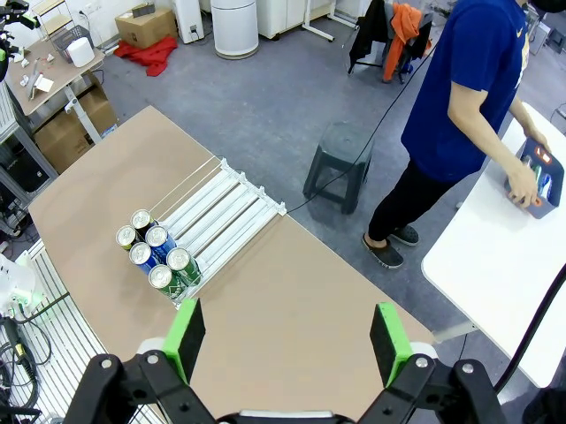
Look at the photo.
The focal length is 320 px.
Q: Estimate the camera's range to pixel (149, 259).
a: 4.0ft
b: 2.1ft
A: b
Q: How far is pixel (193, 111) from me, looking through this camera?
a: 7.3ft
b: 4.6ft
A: a
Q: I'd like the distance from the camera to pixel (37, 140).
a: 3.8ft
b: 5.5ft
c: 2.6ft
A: b
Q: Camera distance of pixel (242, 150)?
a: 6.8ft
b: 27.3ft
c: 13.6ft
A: a
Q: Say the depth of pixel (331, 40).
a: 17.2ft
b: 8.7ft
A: b
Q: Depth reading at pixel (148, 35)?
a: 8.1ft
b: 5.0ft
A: a
